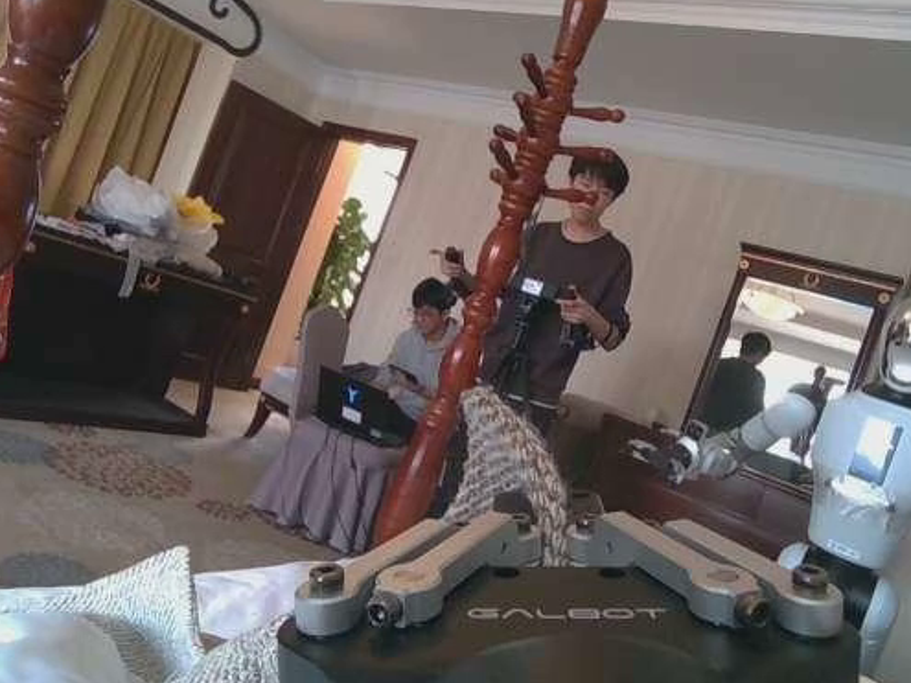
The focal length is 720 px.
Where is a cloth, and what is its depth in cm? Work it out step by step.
Position in the image: (324, 485)
Opposite edges: (306, 528), (342, 433)
Size in pixels = sqrt((342 - 306)^2 + (528 - 433)^2) = 102 px
Physical size ≈ 40.5 cm
Depth = focal length * physical size / size in pixels = 720 * 40.5 / 102 = 285.9 cm
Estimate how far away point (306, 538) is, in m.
2.90
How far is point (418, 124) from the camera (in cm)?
491.2
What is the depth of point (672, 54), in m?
3.24
